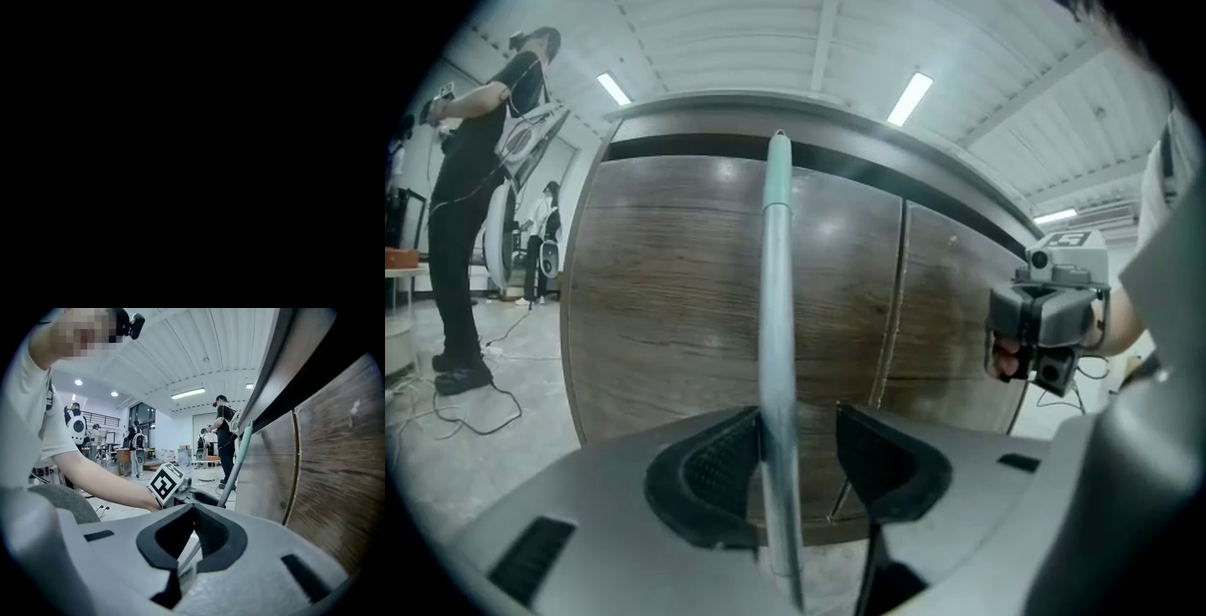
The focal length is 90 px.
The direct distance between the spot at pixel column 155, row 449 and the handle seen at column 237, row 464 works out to 588 cm.
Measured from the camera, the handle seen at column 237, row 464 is 21 cm away.
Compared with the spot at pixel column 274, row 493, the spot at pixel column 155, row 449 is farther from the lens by 538 cm.
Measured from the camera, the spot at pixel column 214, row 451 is 401 cm away.
